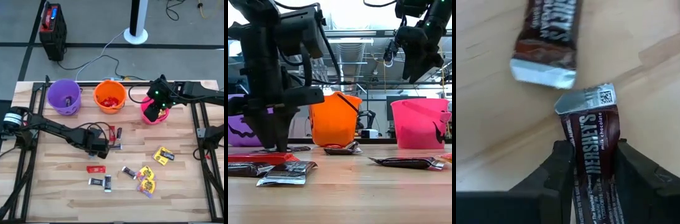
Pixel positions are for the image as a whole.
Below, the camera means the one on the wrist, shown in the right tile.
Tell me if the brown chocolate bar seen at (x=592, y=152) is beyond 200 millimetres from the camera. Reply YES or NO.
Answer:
NO.
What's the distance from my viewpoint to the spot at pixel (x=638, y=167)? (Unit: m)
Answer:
0.073 metres.
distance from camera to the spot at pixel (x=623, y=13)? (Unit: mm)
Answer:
92 millimetres.
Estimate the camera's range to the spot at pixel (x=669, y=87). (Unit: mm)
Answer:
96 millimetres.
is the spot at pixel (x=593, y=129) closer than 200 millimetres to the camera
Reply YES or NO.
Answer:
YES.
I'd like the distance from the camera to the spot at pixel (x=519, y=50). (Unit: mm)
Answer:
88 millimetres.
